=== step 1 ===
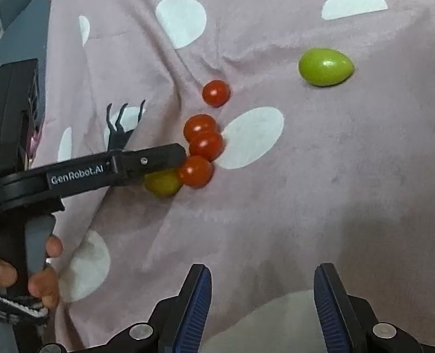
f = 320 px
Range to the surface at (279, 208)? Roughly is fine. Approximately 199 mm.
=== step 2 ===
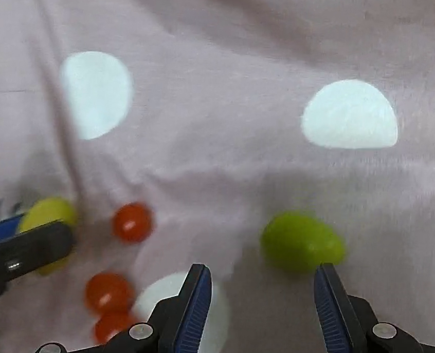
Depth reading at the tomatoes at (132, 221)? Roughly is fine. Approximately 218 mm.
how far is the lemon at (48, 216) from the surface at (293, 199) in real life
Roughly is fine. Approximately 142 mm.
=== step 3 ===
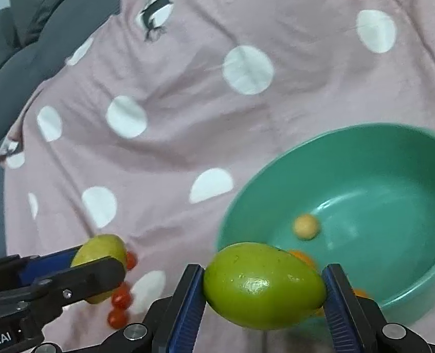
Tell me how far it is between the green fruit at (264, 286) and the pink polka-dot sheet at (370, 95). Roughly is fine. Approximately 383 mm.
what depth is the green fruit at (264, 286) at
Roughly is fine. Approximately 100 mm.
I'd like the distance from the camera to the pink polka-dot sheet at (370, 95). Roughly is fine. Approximately 394 mm.
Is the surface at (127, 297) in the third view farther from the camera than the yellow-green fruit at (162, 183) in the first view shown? Yes.
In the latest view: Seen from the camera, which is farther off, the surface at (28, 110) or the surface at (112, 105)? The surface at (28, 110).
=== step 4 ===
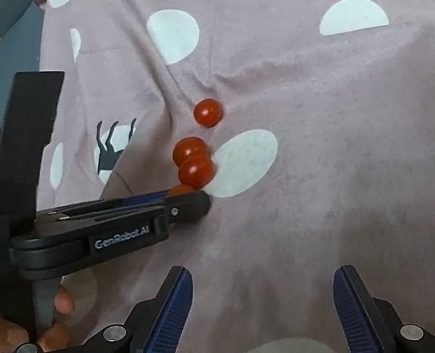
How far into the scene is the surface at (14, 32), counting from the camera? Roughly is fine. Approximately 673 mm.
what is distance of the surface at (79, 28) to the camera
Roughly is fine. Approximately 382 mm.
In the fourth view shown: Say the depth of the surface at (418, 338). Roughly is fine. Approximately 63 mm.
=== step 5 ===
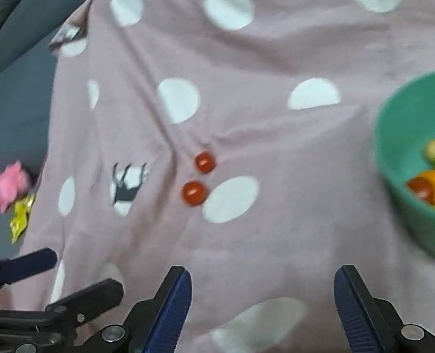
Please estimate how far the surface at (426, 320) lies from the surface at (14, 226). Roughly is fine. Approximately 747 mm.
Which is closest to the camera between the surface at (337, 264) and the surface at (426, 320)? The surface at (426, 320).
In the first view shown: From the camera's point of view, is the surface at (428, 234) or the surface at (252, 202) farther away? The surface at (252, 202).
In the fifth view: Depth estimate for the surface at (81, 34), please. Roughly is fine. Approximately 567 mm.
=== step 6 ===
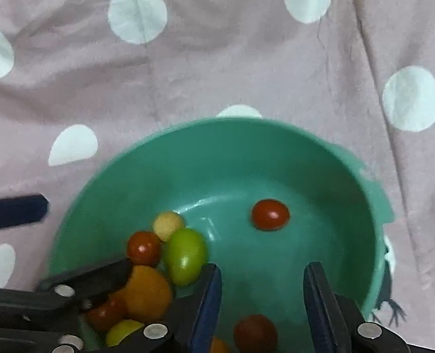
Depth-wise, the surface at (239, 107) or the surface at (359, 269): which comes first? The surface at (359, 269).
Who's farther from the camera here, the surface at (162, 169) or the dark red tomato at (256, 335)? The surface at (162, 169).
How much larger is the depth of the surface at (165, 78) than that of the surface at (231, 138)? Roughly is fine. Approximately 109 mm.
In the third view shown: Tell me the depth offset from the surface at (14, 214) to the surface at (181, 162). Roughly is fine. Approximately -107 mm.
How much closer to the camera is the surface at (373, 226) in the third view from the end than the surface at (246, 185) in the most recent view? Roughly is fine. 120 mm.
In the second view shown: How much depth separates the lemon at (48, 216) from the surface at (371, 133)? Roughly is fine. Approximately 41 mm.
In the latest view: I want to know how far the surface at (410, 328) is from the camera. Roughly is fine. Approximately 180 mm.
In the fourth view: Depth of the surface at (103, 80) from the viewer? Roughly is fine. Approximately 367 mm.
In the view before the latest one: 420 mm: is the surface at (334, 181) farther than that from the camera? No.
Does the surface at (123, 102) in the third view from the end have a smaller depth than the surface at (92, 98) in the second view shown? No.
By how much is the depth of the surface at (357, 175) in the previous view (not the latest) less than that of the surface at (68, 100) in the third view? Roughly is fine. 250 mm.
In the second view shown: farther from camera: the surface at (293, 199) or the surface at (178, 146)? The surface at (178, 146).
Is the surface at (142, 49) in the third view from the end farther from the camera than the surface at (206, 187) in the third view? No.
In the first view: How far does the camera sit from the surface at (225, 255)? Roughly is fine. Approximately 198 mm.
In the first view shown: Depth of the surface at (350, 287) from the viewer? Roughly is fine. Approximately 133 mm.
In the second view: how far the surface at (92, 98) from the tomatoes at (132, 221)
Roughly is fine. Approximately 102 mm.
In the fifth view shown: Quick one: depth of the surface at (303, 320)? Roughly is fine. Approximately 186 mm.
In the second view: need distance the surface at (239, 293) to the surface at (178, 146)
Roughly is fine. Approximately 108 mm.
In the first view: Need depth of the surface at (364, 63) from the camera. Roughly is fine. Approximately 229 mm.
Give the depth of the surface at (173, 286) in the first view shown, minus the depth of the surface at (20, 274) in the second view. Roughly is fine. 71 mm.
